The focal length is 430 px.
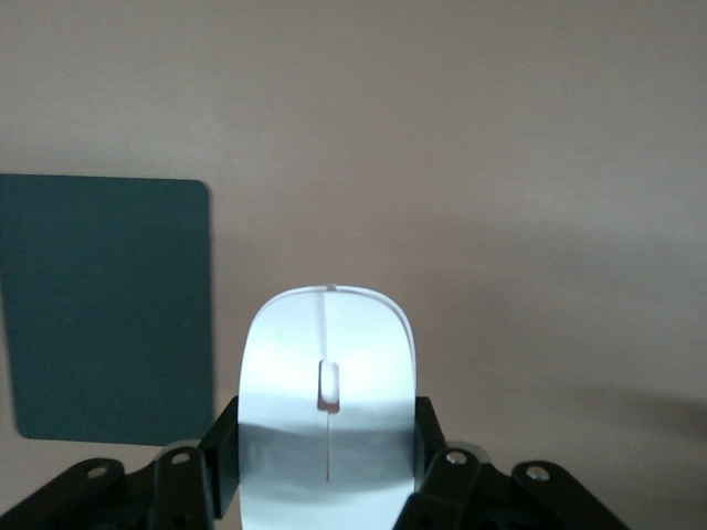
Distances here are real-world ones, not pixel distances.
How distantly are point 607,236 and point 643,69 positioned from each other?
111 millimetres

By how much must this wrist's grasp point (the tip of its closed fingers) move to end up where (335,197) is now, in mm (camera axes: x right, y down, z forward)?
(-5, -113, 134)

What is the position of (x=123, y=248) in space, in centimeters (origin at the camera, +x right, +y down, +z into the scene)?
(-16.9, -1.5, 30.8)

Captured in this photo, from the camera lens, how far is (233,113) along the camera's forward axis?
0.291 m

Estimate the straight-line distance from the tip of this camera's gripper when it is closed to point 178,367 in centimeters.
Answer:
20.2

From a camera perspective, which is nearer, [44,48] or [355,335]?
[355,335]

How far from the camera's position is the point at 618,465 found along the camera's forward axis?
0.326 meters

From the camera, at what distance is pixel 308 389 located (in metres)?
0.133

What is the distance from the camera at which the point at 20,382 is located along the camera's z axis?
329mm

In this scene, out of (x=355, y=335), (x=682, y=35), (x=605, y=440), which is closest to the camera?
(x=355, y=335)

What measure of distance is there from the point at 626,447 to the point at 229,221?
34.3 cm

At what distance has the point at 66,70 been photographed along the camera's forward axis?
28.9 cm

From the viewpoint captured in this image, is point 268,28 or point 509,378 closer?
point 268,28

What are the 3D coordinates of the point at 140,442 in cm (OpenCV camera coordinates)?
(-17.0, 13.6, 33.4)

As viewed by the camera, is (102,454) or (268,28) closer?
(268,28)

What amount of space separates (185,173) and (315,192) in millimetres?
92

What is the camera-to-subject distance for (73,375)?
32.6cm

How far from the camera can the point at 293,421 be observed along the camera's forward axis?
0.134 metres

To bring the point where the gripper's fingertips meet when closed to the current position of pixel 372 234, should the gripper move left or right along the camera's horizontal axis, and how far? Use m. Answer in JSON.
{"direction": "right", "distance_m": 0.021}

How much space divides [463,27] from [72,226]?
30.5 cm

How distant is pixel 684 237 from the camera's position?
296mm

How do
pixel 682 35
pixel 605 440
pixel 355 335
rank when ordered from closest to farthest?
1. pixel 355 335
2. pixel 682 35
3. pixel 605 440

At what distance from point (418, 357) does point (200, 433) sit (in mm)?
179

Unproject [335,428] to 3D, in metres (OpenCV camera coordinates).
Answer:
(-0.007, 0.050, 0.134)

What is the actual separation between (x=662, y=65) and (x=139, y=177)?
36.0 cm

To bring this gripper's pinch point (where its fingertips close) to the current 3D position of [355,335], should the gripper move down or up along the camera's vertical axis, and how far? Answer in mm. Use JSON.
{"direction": "up", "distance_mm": 42}

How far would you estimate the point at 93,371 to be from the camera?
0.325 meters
